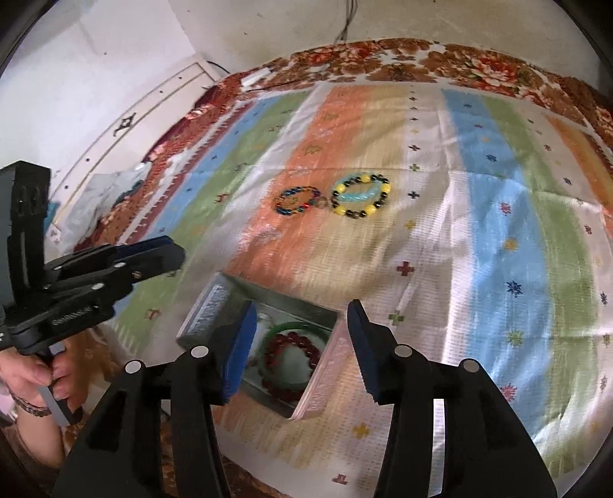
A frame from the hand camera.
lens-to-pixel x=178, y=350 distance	262 mm.
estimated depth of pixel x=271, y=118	575 mm.
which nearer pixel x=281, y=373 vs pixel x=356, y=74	Pixel x=281, y=373.
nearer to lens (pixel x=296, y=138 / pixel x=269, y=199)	Pixel x=269, y=199.
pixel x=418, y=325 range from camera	201 mm.
